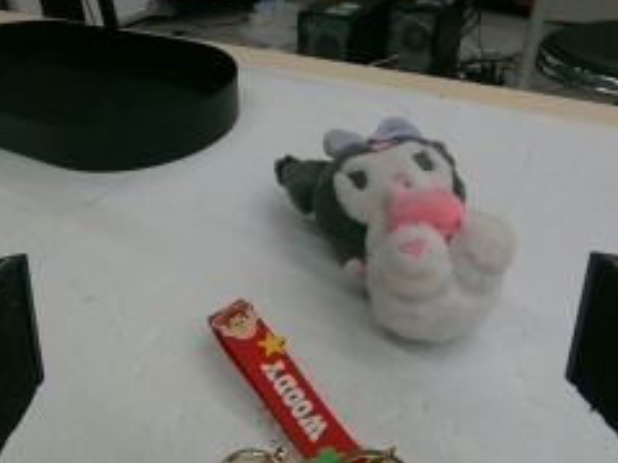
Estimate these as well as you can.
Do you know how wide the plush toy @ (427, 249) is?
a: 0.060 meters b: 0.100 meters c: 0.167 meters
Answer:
a
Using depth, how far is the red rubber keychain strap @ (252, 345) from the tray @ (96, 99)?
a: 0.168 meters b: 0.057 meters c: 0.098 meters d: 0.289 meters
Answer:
d
